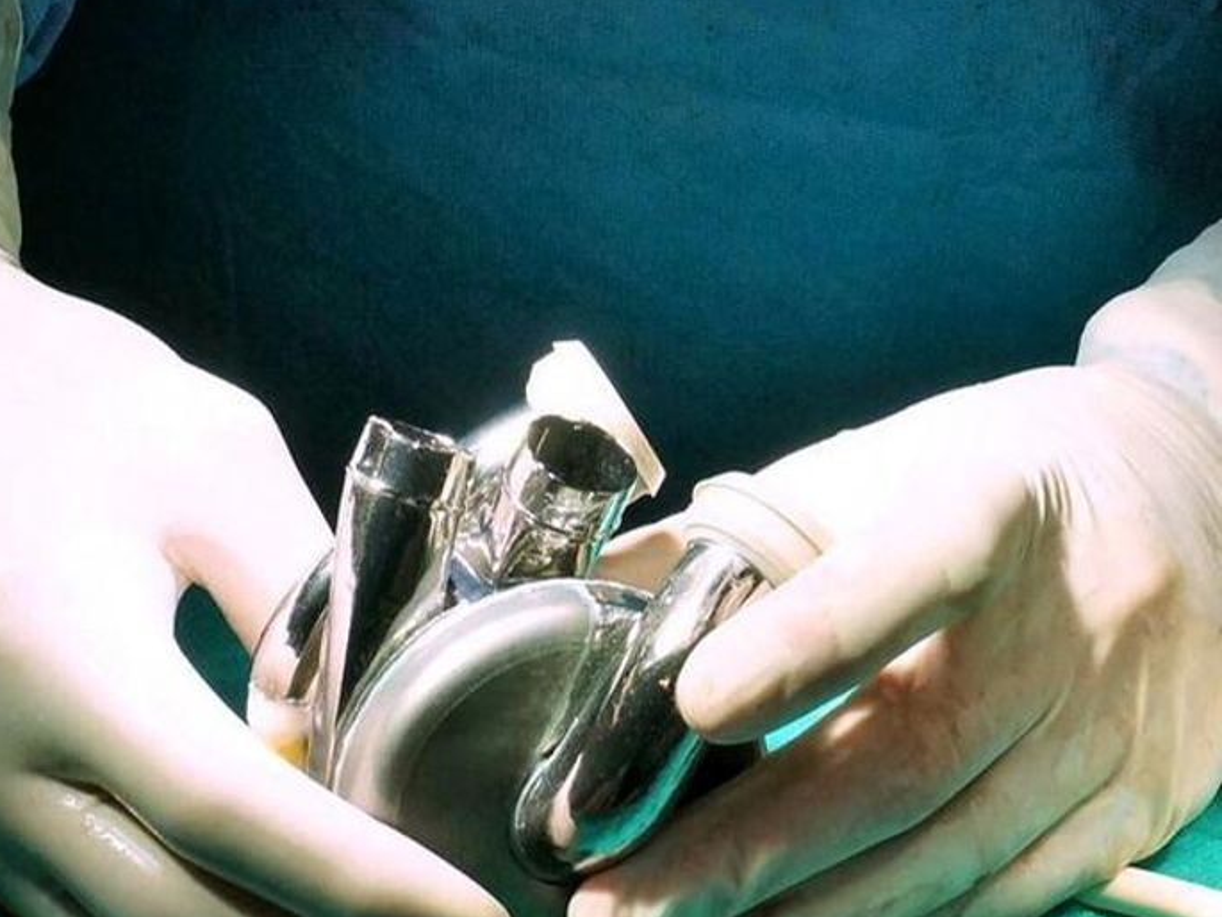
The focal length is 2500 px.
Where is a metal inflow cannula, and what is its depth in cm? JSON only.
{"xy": [386, 562], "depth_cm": 40.2}
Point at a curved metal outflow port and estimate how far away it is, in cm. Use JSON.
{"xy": [627, 726], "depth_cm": 40.1}
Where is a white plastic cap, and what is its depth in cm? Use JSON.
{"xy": [591, 404], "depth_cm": 42.4}
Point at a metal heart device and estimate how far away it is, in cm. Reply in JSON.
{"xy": [511, 650], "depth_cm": 39.6}
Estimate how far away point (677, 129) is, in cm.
55.9
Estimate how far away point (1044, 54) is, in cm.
55.4
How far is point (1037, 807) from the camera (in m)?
0.461
